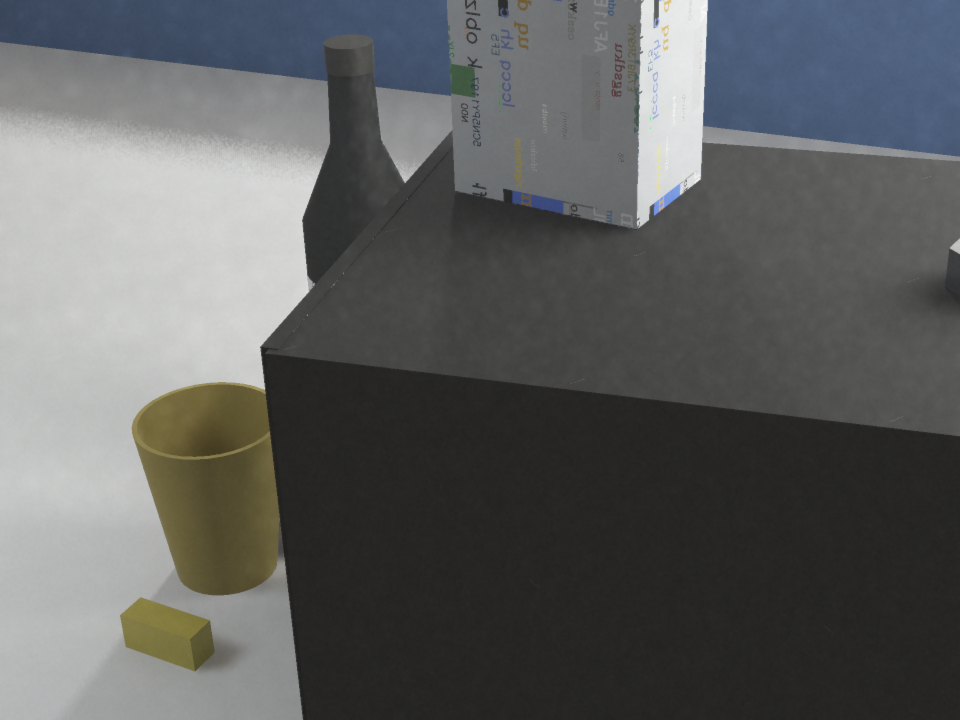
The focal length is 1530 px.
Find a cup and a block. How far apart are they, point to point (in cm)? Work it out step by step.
Cup: pixel (213, 491), depth ≈ 89.6 cm
Block: pixel (167, 633), depth ≈ 87.9 cm
Gap across the image ≈ 8.3 cm
Depth gap = 89.6 - 87.9 = 1.7 cm
Total distance = sqrt(gap across the image^2 + depth gap^2) = sqrt(8.3^2 + 1.7^2) = 8.5 cm
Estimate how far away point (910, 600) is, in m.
0.54
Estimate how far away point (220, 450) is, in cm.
97.4
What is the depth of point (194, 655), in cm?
87.8
